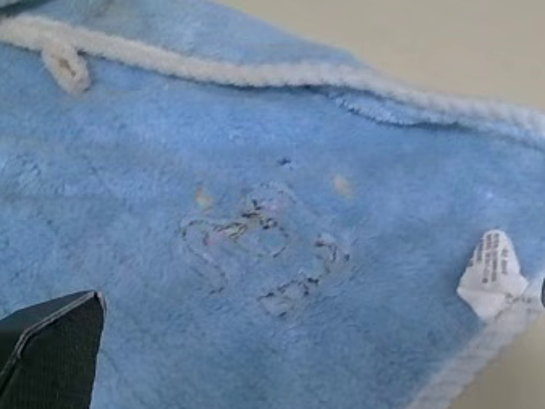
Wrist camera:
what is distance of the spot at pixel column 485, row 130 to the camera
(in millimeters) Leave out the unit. 241
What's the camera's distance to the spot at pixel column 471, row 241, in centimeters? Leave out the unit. 21.2
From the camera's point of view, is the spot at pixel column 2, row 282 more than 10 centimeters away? yes
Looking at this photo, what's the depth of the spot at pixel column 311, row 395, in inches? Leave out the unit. 6.6
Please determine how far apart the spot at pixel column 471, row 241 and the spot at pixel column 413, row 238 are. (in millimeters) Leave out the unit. 20
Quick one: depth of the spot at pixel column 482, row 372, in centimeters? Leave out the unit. 17.8
